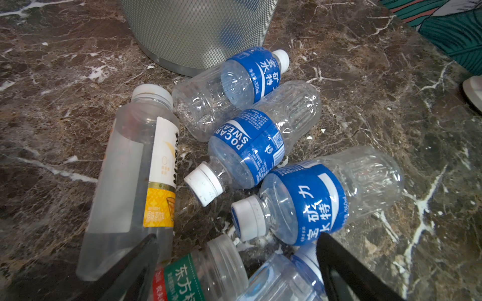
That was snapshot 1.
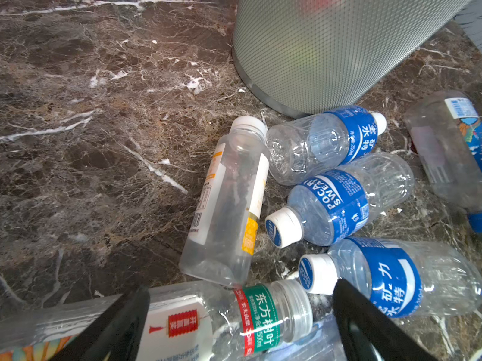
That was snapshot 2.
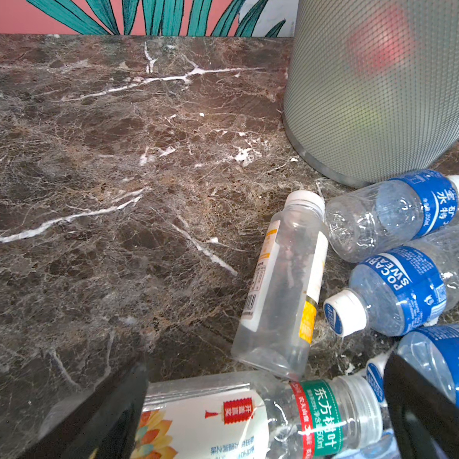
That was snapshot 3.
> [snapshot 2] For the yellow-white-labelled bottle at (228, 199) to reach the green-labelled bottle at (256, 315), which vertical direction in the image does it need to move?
Down
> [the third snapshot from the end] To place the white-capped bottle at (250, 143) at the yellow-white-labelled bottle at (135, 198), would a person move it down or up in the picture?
Down
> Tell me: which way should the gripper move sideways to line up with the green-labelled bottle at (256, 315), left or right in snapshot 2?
Right
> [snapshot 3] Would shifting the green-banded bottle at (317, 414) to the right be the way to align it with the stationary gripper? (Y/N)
N
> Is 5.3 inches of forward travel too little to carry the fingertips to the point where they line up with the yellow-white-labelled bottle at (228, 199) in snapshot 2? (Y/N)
N
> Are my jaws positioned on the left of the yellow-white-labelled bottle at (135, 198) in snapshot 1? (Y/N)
N
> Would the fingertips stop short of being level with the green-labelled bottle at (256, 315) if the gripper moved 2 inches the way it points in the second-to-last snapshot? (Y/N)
N
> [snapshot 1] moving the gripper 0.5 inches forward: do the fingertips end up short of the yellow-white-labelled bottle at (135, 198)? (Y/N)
Y
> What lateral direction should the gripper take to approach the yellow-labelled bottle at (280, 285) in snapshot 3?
Right
